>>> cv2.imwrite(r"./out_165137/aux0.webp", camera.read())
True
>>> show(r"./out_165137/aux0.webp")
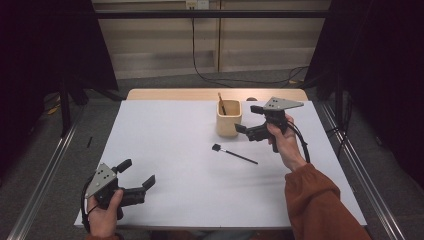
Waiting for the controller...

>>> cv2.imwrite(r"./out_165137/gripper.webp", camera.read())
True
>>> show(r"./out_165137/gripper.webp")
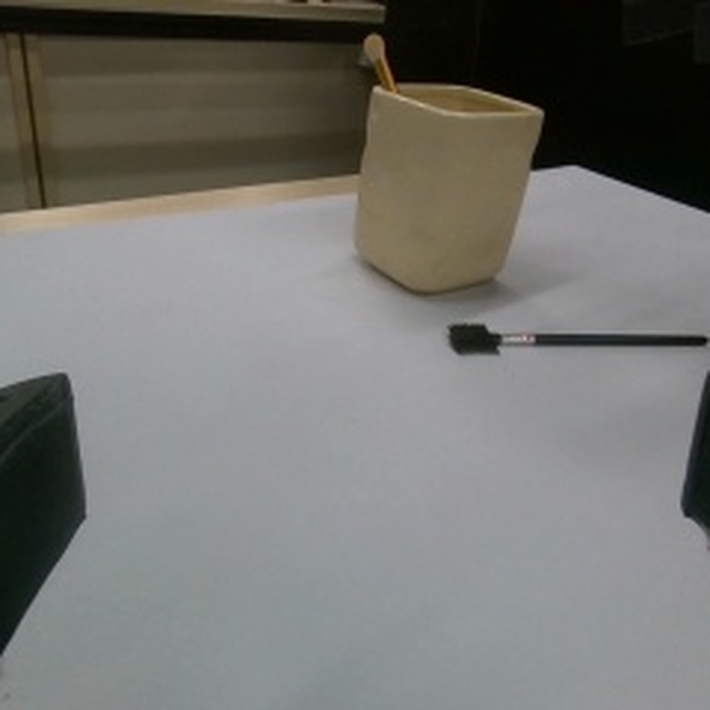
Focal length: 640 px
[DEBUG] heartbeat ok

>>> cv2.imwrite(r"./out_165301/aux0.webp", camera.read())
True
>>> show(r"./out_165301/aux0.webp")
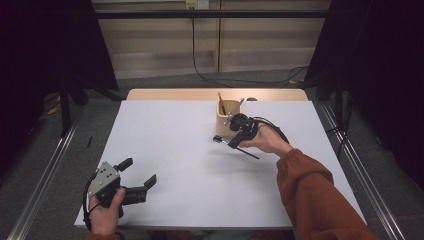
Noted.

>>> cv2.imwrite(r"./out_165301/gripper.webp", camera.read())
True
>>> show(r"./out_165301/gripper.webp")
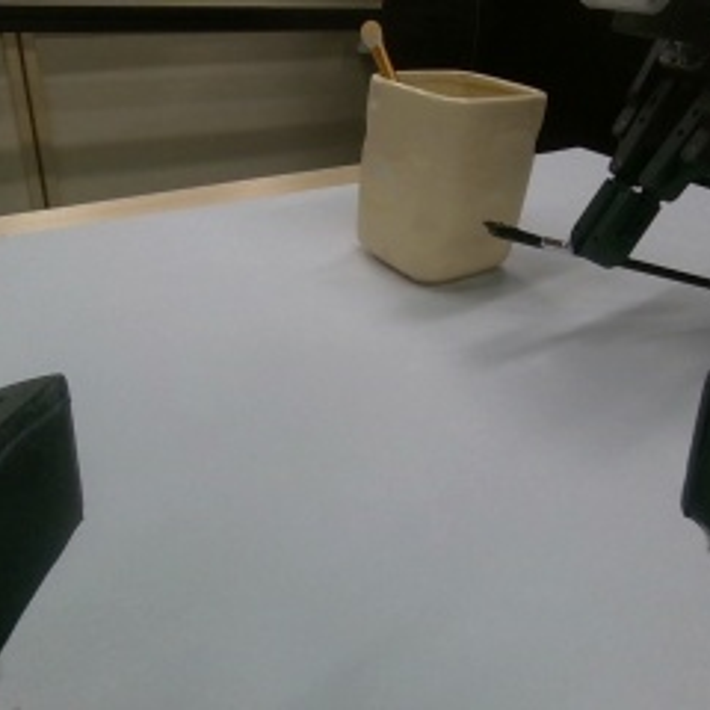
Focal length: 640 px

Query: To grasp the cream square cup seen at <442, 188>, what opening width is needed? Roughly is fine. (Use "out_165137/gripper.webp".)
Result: 100 mm
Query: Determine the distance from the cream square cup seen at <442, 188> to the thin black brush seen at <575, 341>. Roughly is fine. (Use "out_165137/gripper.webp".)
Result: 115 mm
